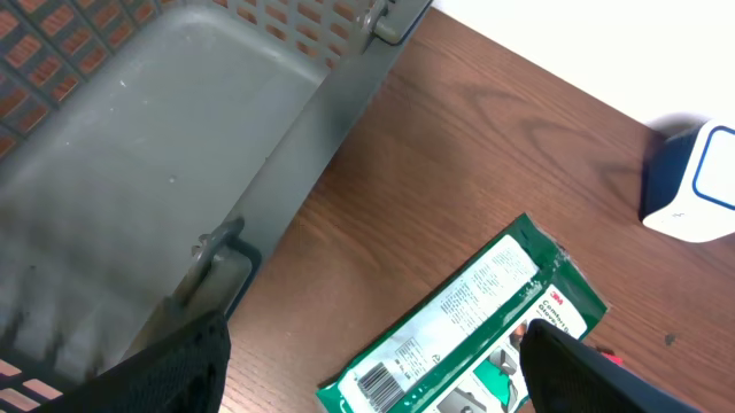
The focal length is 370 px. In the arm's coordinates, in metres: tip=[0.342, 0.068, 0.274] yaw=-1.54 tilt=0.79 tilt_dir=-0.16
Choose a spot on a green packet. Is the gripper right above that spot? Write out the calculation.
Green packet: at (440, 366)
Spot straight below the gripper: (310, 330)
Gap right in the picture ≈ 0.124 m
Gap up in the picture ≈ -0.032 m
Picture right, in the arm's axes = (cos(yaw), sin(yaw)) = (cos(-1.54), sin(-1.54)) = (0.031, -1.000)
Picture up, in the arm's axes = (-sin(yaw), cos(yaw)) = (1.000, 0.031)
Move = gap right * picture right + gap up * picture up = 0.124 * (0.031, -1.000) + (-0.032) * (1.000, 0.031) = (-0.028, -0.125) m
Target = tip + move = (0.342, 0.068) + (-0.028, -0.125) = (0.314, -0.057) m
Distance to move = sqrt((-0.028)^2 + (-0.125)^2) = 0.128 m
Lined up (within 0.02 m)? 0.128 >= 0.02, so no
